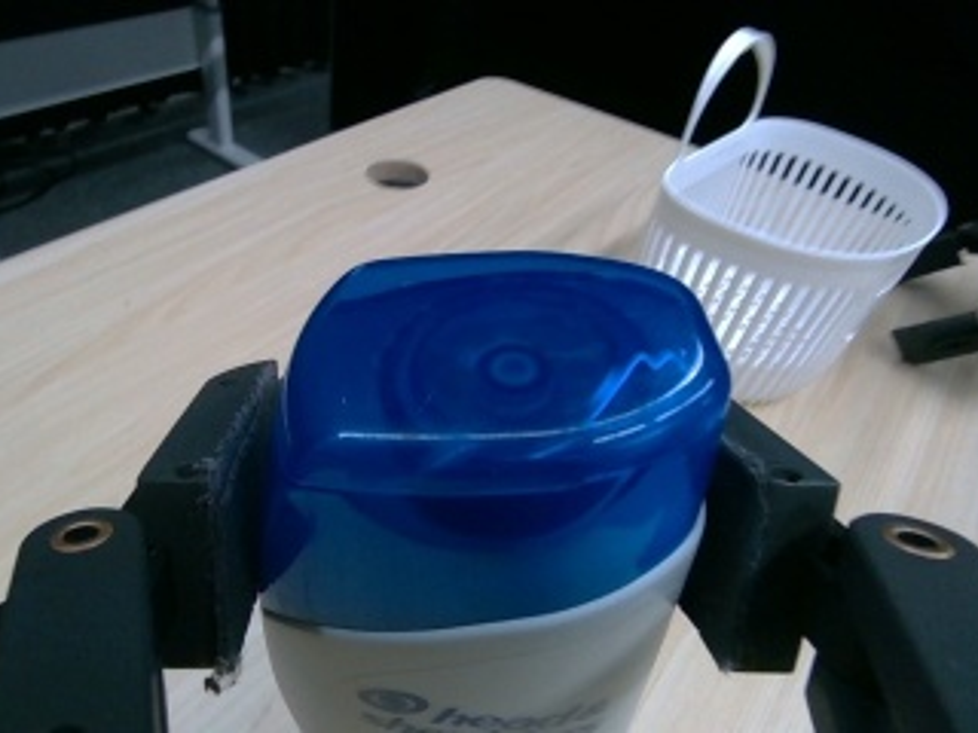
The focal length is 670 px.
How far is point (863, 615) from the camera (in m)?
0.061
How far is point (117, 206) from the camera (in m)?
1.757
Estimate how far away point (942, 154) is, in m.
1.130
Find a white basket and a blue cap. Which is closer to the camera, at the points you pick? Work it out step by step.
White basket: at (796, 218), depth ≈ 41.8 cm
Blue cap: at (557, 502), depth ≈ 6.7 cm
Comparison: 6.7 < 41.8
Closer to the camera: blue cap
